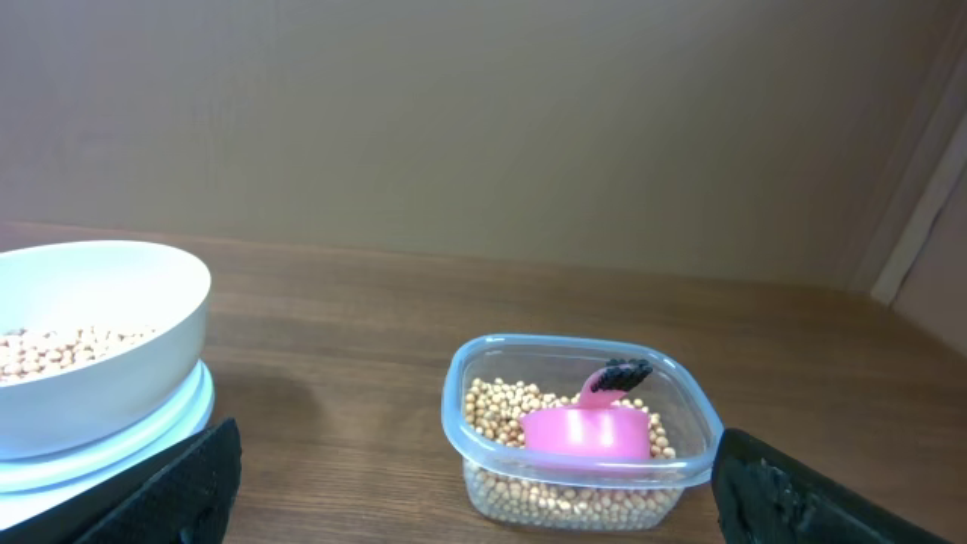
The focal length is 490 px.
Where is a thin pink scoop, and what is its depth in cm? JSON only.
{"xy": [593, 429], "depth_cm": 25.8}
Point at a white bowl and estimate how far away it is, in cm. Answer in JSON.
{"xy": [79, 284], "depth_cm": 34.1}
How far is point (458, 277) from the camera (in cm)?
58.6
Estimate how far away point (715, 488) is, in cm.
9.5
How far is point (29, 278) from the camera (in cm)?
32.7
